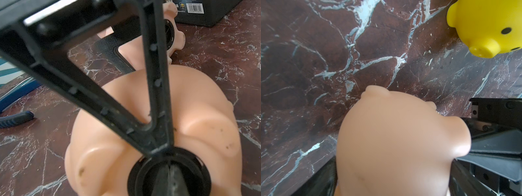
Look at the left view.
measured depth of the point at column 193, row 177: 3.5 inches
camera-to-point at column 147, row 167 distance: 3.6 inches
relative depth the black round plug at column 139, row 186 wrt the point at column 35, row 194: -5.6 inches
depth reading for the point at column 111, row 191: 3.9 inches
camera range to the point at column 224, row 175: 3.4 inches
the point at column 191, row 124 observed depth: 3.3 inches
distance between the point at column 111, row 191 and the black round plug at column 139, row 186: 0.5 inches
